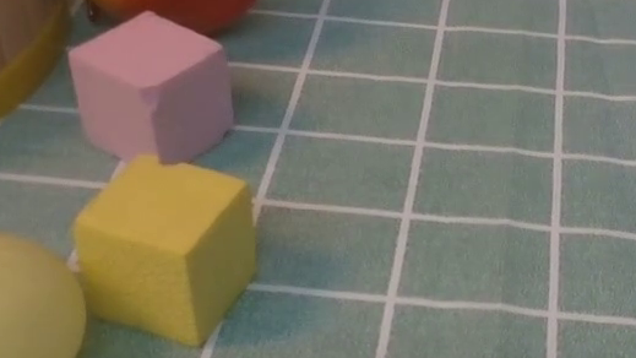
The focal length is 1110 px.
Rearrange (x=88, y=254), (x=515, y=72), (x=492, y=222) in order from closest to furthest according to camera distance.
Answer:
(x=88, y=254) < (x=492, y=222) < (x=515, y=72)

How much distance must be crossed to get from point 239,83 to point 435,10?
0.301 feet

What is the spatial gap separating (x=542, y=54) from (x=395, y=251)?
0.13 m

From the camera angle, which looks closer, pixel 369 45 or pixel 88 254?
pixel 88 254

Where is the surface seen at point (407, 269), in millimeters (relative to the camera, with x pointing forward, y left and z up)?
(334, -27, -27)

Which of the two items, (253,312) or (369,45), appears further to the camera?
(369,45)

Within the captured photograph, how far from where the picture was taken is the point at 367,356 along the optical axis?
30.6cm

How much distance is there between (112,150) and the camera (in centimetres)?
38.2

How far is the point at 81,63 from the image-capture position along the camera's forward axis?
1.202 feet

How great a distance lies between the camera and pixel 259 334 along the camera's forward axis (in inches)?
12.38

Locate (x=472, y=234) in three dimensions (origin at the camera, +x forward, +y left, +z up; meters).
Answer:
(0.346, -0.048, -0.017)

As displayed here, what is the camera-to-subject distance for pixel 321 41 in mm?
438

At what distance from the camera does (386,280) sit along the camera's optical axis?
1.084ft

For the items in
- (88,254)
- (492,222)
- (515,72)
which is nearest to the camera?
(88,254)

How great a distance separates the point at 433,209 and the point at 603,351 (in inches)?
3.09

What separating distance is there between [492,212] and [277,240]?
6.9 centimetres

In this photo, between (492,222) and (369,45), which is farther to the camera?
(369,45)

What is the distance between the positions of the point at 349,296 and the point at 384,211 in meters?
0.04

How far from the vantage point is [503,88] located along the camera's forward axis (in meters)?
0.41

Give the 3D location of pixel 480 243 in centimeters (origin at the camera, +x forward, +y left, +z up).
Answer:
(34.2, -5.0, -2.0)

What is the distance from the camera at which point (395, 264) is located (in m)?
0.34

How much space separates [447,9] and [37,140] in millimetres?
169

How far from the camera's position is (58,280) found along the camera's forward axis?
11.47 inches
